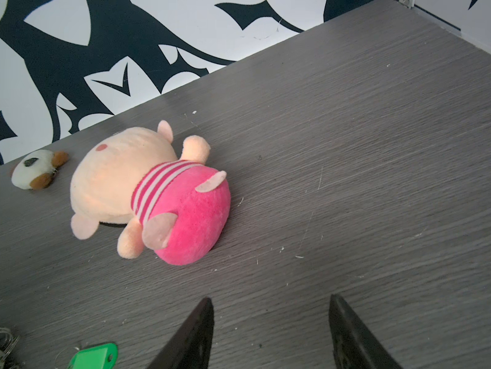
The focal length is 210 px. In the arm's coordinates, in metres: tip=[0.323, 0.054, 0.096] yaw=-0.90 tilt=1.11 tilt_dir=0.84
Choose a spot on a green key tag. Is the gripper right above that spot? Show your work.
Green key tag: pixel (102, 354)
Spot straight below the gripper: (306, 320)
Offset right in the image ~ -0.191 m
Offset up in the image ~ -0.021 m
Image right, in the arm's axes = (cos(yaw), sin(yaw)) = (cos(-0.90), sin(-0.90)) = (0.622, -0.783)
Image up, in the arm's axes = (-sin(yaw), cos(yaw)) = (0.783, 0.622)
Move = offset right * image right + offset up * image up = -0.191 * (0.622, -0.783) + (-0.021) * (0.783, 0.622) = (-0.135, 0.136) m
Target = tip + move = (0.323, 0.054) + (-0.135, 0.136) = (0.188, 0.190) m
Length of the move = sqrt((-0.135)**2 + 0.136**2) = 0.192 m
Lined up (within 0.02 m)? 0.192 >= 0.02, so no
